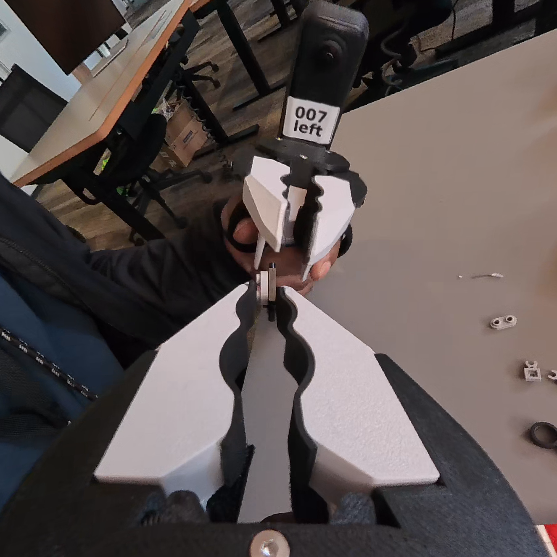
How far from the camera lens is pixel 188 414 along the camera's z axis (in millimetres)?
72

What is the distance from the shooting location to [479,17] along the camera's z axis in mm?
1826

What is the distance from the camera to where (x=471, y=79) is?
41.8 centimetres

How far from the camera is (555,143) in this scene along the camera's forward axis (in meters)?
0.316

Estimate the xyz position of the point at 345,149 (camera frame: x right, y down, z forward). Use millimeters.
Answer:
(84, -159, 457)

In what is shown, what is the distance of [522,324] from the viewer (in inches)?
9.44

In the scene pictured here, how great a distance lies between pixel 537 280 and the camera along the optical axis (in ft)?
0.830

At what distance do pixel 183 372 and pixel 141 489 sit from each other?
31 mm

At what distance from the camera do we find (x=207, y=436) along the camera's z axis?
0.068m

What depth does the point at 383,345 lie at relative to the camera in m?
0.277

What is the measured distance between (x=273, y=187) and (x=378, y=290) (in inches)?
6.42

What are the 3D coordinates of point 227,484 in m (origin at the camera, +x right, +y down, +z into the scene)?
(-0.011, 0.046, 0.069)

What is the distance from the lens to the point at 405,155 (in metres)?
0.397

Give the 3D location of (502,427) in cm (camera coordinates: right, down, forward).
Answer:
(14.2, 9.6, 20.8)
